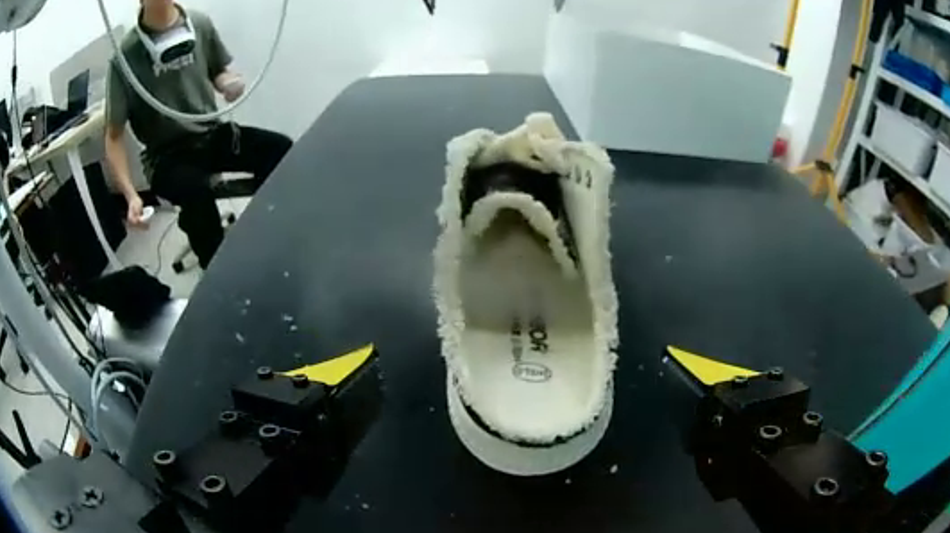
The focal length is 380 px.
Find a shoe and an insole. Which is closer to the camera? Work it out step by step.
Shoe: pixel (525, 281), depth ~ 19.7 cm
Insole: pixel (528, 338), depth ~ 17.3 cm
Depths: 17.3 < 19.7
Closer to the camera: insole
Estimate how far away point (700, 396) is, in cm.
7.8
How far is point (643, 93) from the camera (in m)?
0.405
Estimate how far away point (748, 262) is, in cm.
28.1
